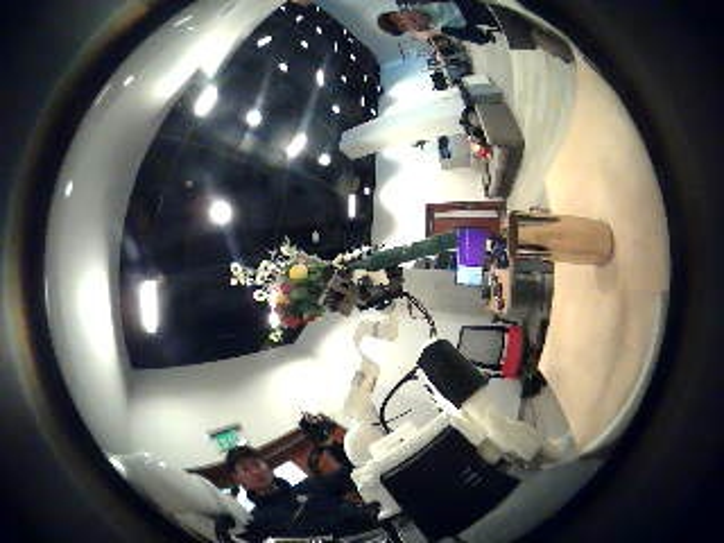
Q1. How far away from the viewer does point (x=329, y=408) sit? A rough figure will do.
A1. 158 cm.

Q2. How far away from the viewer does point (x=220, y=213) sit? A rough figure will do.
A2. 197 cm.

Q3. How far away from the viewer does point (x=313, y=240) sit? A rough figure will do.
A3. 352 cm.

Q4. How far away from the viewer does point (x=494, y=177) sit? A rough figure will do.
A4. 218 cm.

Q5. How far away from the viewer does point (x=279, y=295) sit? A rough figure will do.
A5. 39 cm.

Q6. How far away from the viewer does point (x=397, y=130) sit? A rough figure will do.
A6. 280 cm.

